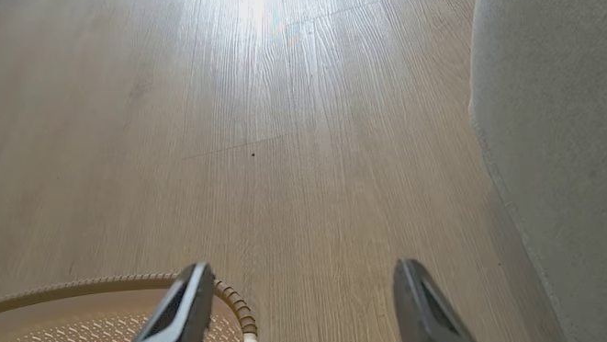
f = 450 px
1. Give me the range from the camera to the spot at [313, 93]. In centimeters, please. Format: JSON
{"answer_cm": 71.3}
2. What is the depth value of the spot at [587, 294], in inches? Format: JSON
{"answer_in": 10.0}
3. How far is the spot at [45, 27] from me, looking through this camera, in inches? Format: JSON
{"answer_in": 45.6}
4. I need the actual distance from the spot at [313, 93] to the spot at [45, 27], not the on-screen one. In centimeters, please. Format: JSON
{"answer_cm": 83.7}
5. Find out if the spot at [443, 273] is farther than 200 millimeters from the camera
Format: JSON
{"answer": true}
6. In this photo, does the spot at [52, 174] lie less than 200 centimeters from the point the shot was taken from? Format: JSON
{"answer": true}
